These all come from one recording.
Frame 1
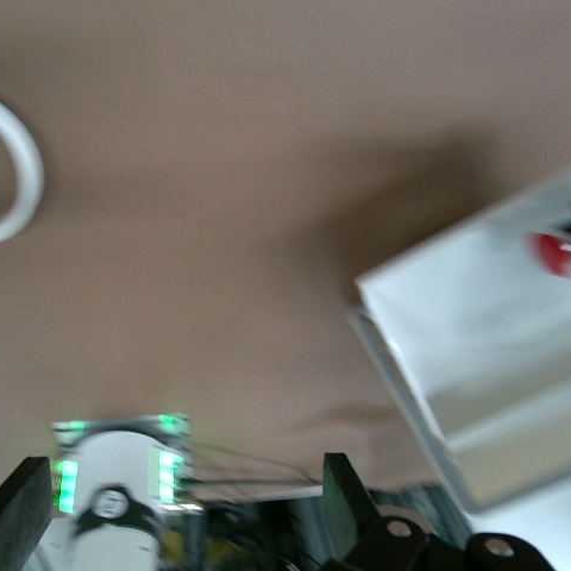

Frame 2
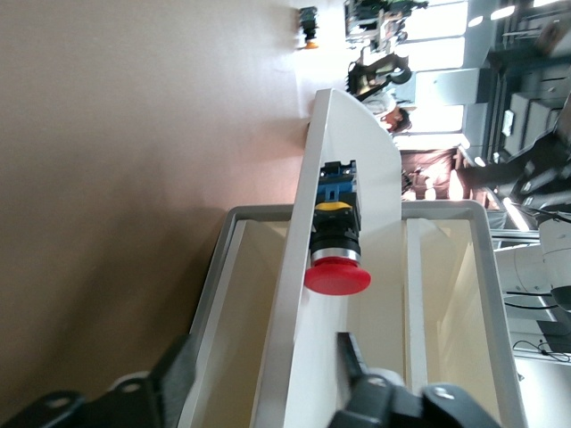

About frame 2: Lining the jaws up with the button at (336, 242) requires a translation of 1.6 inches right and 1.7 inches up.
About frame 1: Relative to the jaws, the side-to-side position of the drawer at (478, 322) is 10.7 inches right.
